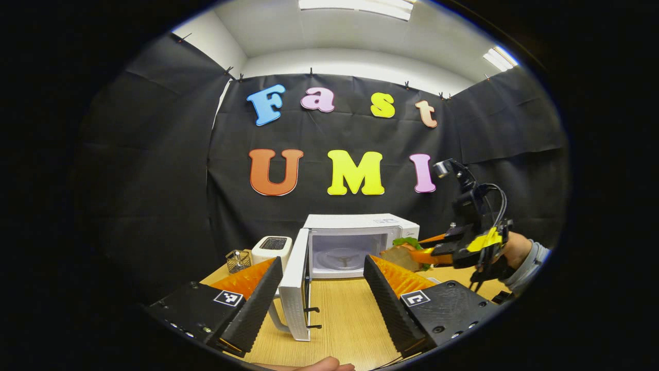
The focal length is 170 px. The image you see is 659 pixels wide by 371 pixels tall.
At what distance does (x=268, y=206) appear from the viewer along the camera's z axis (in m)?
0.821

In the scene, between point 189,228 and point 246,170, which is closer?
point 189,228

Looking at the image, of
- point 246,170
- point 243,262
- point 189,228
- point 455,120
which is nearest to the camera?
point 243,262

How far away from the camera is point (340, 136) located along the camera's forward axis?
3.013 feet

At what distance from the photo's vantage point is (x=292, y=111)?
0.893m

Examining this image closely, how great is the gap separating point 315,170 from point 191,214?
28.57 inches

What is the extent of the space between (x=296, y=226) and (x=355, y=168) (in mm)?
486

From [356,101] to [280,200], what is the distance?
33.31 inches

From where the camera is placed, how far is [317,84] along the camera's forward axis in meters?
0.911

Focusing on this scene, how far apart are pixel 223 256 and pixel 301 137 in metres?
0.928

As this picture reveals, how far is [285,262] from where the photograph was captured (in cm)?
43.5

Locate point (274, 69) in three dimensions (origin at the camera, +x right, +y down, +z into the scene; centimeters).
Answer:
(-40.6, -103.8, 89.8)

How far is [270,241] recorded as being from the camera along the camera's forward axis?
0.537 meters

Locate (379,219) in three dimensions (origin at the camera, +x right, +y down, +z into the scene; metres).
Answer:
(0.204, 0.136, 0.602)

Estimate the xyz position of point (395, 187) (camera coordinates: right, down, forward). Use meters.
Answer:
(0.400, -0.006, 0.900)

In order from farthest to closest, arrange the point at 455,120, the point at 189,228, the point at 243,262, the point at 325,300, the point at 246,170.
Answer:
1. the point at 455,120
2. the point at 246,170
3. the point at 189,228
4. the point at 243,262
5. the point at 325,300

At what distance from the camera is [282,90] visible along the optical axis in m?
0.879

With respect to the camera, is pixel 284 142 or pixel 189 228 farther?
pixel 284 142

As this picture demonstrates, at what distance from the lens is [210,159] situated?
750 mm

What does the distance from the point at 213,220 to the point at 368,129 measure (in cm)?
109.4

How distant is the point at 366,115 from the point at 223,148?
2.935 feet

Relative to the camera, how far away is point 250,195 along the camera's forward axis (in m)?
0.807

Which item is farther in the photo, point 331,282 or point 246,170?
point 246,170
